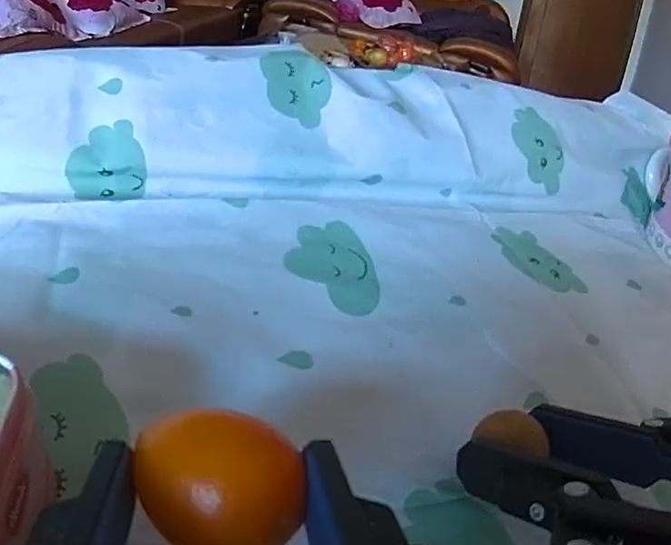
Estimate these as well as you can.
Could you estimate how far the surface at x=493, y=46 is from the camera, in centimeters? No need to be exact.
Approximately 306 cm.
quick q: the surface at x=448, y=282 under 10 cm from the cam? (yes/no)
No.
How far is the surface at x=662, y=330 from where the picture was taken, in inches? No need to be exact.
Roughly 11 in from the viewpoint.
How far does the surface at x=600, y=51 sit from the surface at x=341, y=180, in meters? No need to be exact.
~4.20 m
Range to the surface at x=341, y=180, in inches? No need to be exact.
About 13 in.
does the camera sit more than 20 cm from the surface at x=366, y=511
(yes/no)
No.
